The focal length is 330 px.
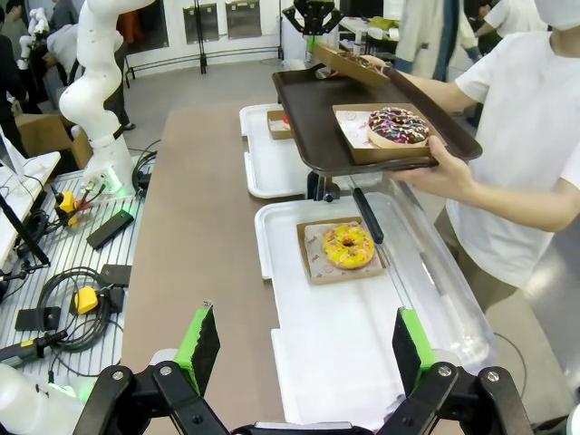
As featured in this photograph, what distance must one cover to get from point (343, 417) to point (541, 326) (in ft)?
5.39

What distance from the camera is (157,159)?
2.805 ft

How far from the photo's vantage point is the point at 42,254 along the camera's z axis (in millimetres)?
648

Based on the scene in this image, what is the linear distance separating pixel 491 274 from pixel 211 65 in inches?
165.08

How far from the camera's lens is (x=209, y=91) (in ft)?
10.70

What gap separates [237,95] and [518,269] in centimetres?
307.6

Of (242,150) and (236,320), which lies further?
(242,150)

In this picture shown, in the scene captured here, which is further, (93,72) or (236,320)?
(93,72)

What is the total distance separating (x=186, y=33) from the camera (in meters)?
3.59

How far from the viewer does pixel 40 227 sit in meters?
0.81

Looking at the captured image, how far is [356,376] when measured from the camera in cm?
44.3

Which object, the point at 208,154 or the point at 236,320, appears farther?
the point at 208,154

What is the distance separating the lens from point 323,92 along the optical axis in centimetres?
64.6

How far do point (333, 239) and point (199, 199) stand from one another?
0.32m

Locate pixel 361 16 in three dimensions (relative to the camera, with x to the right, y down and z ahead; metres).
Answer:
(0.821, -2.444, 3.267)

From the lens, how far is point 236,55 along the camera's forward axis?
12.830 feet

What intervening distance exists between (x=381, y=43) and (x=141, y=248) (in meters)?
2.96

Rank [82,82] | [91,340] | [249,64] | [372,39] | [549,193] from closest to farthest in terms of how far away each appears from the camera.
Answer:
[549,193] < [91,340] < [82,82] < [372,39] < [249,64]

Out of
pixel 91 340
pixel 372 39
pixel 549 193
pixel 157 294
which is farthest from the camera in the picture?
pixel 372 39

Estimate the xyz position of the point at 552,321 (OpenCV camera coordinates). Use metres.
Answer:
(1.471, 0.537, 1.383)

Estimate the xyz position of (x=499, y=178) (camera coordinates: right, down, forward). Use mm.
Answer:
(420, -96, 567)

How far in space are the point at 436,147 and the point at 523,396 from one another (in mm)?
1425

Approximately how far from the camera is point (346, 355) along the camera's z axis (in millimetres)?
467
